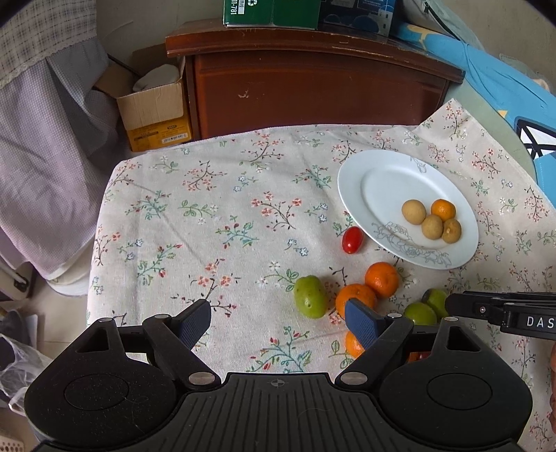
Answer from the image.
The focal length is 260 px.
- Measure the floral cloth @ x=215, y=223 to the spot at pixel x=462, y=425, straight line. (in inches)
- 10.3 in
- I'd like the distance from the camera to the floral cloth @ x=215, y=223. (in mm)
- 267 mm
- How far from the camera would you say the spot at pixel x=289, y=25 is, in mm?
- 236 mm
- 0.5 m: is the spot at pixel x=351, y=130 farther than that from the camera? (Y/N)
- N
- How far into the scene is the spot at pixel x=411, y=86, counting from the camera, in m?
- 0.346 m
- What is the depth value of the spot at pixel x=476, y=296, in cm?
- 15.7 cm
